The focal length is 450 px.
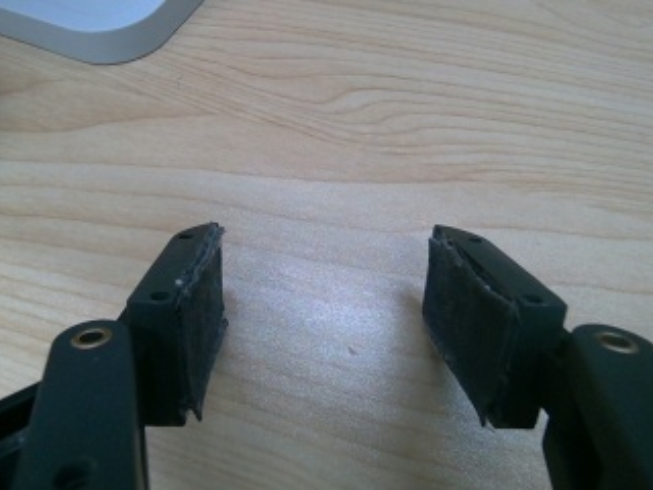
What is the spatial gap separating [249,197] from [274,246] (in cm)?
1.7

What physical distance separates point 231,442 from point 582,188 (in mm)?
118

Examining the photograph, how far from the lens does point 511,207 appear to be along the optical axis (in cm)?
12.9

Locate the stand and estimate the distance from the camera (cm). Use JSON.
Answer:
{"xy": [80, 25], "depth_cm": 13.9}

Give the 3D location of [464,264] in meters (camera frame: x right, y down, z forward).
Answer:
(0.025, 0.003, 0.082)

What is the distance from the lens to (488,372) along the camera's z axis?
0.245ft

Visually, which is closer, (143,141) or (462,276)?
(462,276)

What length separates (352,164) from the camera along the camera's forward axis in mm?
132

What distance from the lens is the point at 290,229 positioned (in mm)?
119

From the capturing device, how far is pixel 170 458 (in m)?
0.089

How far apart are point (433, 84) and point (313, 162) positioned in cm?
5.3

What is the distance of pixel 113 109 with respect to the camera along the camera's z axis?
13.6 cm

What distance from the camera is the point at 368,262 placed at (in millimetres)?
116

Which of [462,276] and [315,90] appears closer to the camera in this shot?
[462,276]

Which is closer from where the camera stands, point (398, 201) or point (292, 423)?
point (292, 423)

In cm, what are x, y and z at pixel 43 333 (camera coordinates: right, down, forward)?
(-6.7, 2.1, 10.0)

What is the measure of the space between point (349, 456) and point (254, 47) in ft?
0.435

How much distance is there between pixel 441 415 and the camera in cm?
9.9
